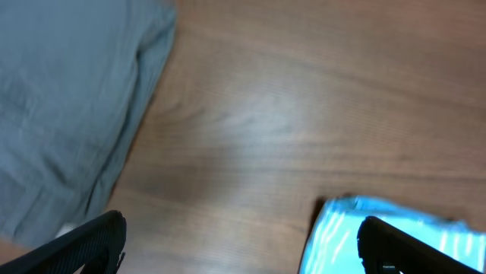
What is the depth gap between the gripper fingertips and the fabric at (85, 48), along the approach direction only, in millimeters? 148
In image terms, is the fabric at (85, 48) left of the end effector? yes
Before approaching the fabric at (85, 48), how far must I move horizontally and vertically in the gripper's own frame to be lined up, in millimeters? 134 to the left, 49 up
